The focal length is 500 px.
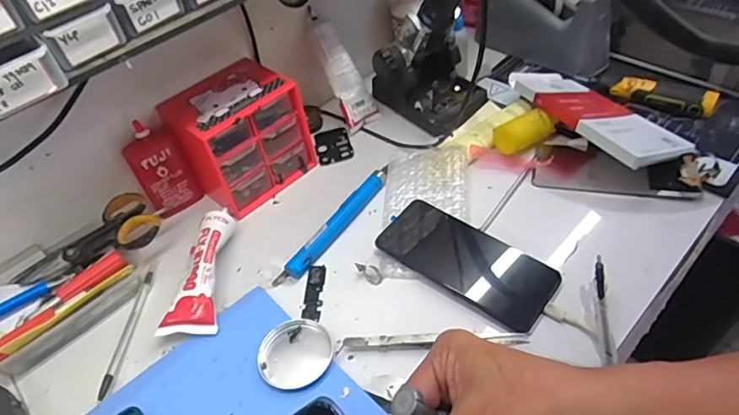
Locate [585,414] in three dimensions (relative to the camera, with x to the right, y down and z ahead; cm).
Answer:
(11.4, 11.0, 26.7)

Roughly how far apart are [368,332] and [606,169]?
0.312 meters

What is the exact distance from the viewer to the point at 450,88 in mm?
667

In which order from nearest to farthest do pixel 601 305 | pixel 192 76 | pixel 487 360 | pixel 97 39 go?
pixel 487 360 → pixel 97 39 → pixel 601 305 → pixel 192 76

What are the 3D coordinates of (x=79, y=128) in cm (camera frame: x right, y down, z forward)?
(-29.0, -7.9, 50.4)

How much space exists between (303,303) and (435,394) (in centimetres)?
21.8

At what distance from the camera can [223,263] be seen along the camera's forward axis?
0.535 metres

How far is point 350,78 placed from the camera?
647 millimetres

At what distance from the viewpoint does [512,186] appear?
55.6 centimetres

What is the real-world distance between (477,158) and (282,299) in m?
0.273

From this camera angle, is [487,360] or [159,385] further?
[159,385]

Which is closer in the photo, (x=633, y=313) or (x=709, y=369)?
(x=709, y=369)

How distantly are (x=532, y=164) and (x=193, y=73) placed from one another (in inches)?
15.94

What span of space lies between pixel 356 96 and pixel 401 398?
44.5 cm

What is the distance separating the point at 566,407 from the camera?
26.7cm

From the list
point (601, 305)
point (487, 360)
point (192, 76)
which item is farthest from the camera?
point (192, 76)

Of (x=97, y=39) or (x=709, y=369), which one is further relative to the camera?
(x=97, y=39)

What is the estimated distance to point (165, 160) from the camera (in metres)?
0.559

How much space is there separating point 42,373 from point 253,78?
1.185 ft

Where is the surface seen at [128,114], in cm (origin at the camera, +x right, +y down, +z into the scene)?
(-25.6, -9.9, 53.6)

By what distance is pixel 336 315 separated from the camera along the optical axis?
478 millimetres

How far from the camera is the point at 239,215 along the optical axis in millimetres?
577

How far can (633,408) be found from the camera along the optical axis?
281mm
